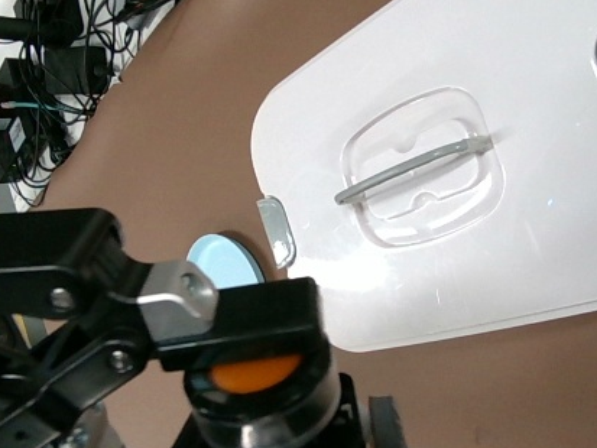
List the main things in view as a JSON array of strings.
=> ["white lid with a grey handle", "grey latch", "light blue round object", "black robot gripper", "orange part on the gripper", "black cables", "brown surface"]
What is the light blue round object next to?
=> It is next to the grey latch on the edge of the white lid.
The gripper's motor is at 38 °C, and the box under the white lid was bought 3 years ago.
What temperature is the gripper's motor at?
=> The gripper's motor is at 38 °C.
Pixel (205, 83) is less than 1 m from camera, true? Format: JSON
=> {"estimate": true}
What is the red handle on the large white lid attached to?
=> The handle is grey, not red; it's attached to the lid.
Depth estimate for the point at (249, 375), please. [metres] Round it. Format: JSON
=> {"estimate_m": 0.13}
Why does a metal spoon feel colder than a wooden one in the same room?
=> Metal conducts heat away from your hand faster than wood does.
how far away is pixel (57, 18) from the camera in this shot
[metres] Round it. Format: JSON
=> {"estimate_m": 1.05}
